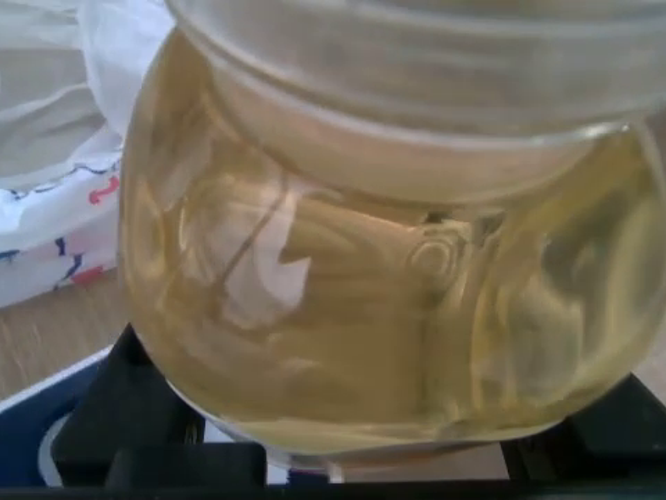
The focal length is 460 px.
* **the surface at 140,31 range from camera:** 10.9 in
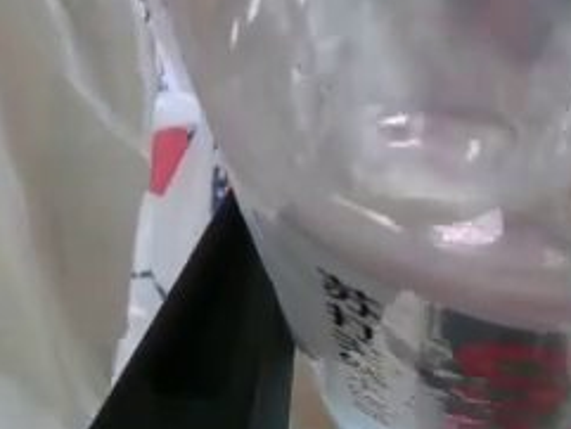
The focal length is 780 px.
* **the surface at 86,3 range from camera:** 16.9 in
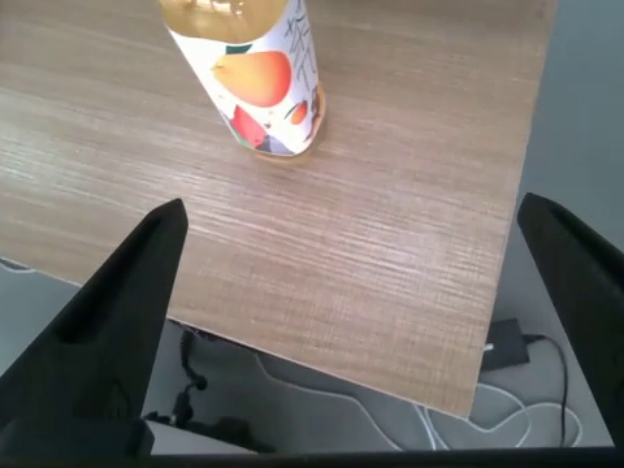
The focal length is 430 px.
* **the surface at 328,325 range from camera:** 11.0 in
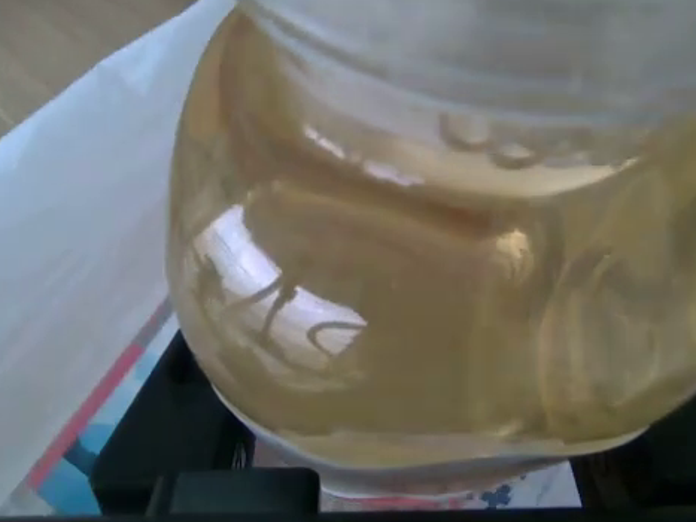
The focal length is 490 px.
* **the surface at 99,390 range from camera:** 6.2 in
